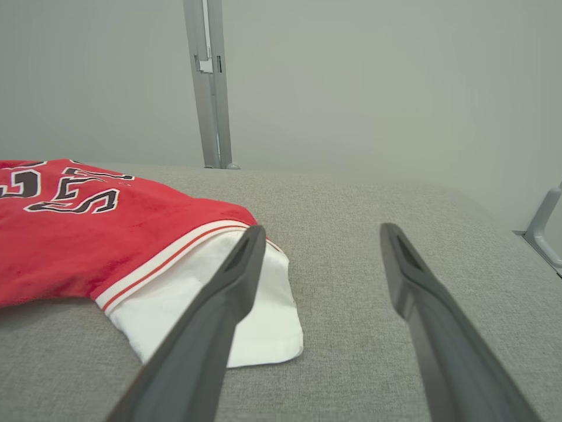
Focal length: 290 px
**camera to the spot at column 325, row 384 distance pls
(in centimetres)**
18.6 centimetres

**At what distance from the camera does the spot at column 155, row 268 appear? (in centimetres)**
23.2 centimetres

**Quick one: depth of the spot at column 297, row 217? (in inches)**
13.7 inches

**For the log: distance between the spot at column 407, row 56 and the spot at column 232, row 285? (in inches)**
29.1 inches

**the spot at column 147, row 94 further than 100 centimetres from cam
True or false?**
False

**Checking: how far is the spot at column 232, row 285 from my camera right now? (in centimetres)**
8.1 centimetres

